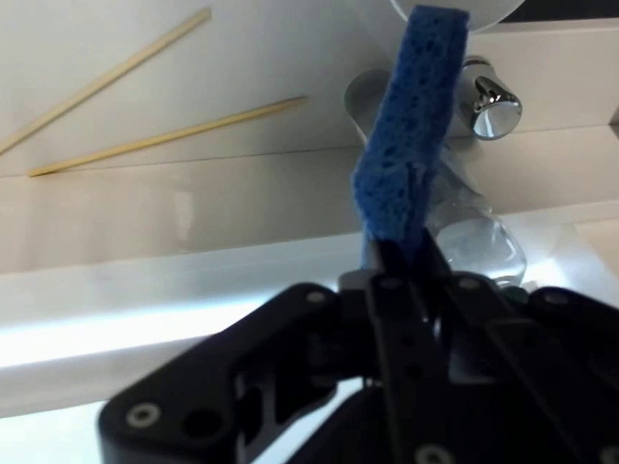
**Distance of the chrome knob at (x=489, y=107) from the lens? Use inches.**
15

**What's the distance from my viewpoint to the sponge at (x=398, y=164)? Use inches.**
6

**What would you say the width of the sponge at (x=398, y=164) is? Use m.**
0.02

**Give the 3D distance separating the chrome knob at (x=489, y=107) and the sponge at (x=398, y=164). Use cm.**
26

